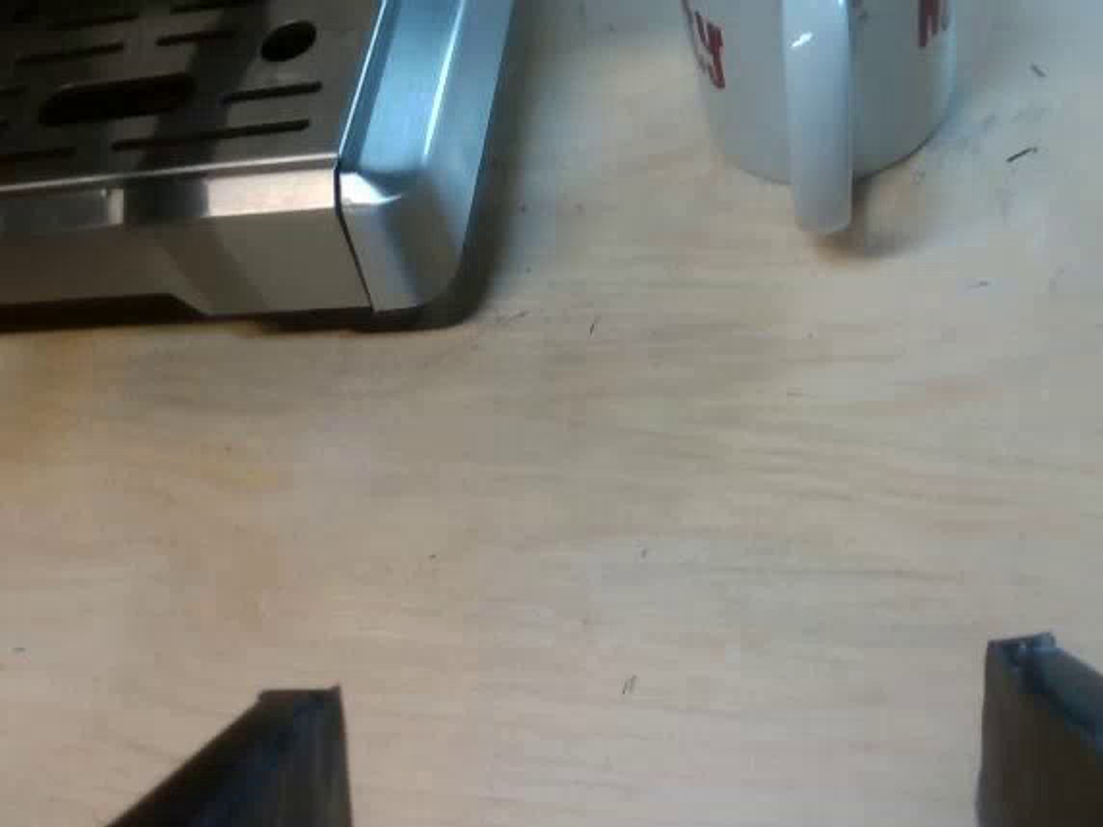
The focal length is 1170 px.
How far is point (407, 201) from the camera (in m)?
0.337
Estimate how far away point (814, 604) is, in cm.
29.9
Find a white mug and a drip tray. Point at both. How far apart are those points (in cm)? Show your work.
White mug: pixel (824, 91), depth ≈ 30.1 cm
Drip tray: pixel (224, 155), depth ≈ 34.8 cm
Difference across the image ≈ 16.8 cm
Depth difference = 34.8 - 30.1 = 4.7 cm
Total distance = √(difference across the image² + depth difference²) = √(16.8² + 4.7²) = 17.4 cm
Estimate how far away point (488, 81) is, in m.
0.389
